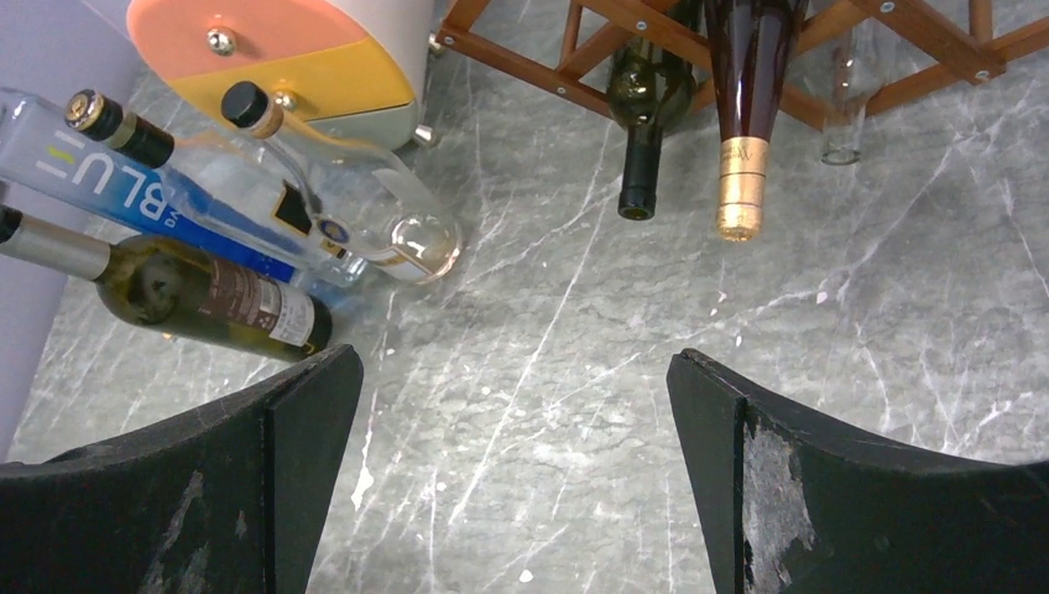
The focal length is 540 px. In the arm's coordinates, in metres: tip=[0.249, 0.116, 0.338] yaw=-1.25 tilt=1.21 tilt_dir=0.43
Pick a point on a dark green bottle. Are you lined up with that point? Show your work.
Dark green bottle: pixel (646, 111)
Spot straight below the gripper: (639, 438)
Offset right in the image ≈ 0.031 m
Offset up in the image ≈ 0.248 m
Image right, in the arm's axes = (cos(yaw), sin(yaw)) = (cos(-1.25), sin(-1.25)) = (0.315, -0.949)
Image up, in the arm's axes = (-sin(yaw), cos(yaw)) = (0.949, 0.315)
Move = offset right * image right + offset up * image up = 0.031 * (0.315, -0.949) + 0.248 * (0.949, 0.315) = (0.245, 0.049) m
New position = tip + move = (0.249, 0.116) + (0.245, 0.049) = (0.494, 0.165) m
Length of the move = sqrt(0.245^2 + 0.049^2) = 0.250 m
Lined up (within 0.02 m)? 0.250 >= 0.02, so no
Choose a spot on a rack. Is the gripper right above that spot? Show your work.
Rack: pixel (598, 51)
Spot straight below the gripper: (639, 438)
Offset right in the image ≈ -0.001 m
Offset up in the image ≈ 0.291 m
Image right, in the arm's axes = (cos(yaw), sin(yaw)) = (cos(-1.25), sin(-1.25)) = (0.315, -0.949)
Image up, in the arm's axes = (-sin(yaw), cos(yaw)) = (0.949, 0.315)
Move = offset right * image right + offset up * image up = -0.001 * (0.315, -0.949) + 0.291 * (0.949, 0.315) = (0.276, 0.093) m
New position = tip + move = (0.249, 0.116) + (0.276, 0.093) = (0.525, 0.209) m
Length of the move = sqrt(0.276^2 + 0.093^2) = 0.291 m
Lined up (within 0.02 m)? 0.291 >= 0.02, so no
